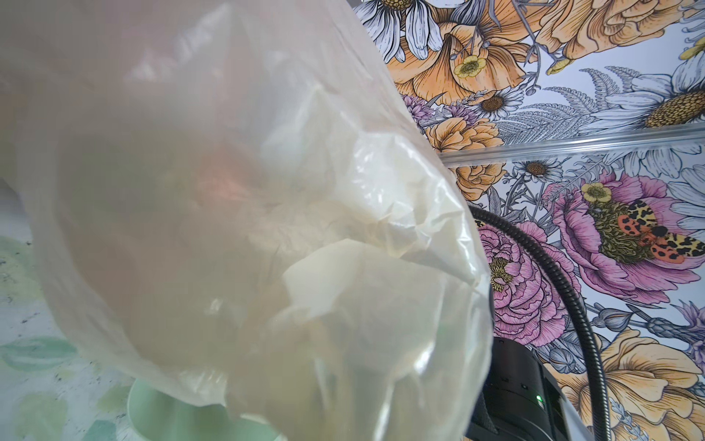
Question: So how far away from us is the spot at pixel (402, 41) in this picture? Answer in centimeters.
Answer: approx. 55.4 centimeters

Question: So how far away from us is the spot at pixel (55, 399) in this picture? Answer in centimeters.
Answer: approx. 17.2 centimeters

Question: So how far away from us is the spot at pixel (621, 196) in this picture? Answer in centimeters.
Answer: approx. 66.5 centimeters

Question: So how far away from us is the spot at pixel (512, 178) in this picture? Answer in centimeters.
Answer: approx. 80.3 centimeters

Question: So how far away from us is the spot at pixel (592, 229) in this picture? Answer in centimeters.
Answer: approx. 67.0 centimeters

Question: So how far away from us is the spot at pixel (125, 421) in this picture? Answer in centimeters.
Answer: approx. 20.6 centimeters

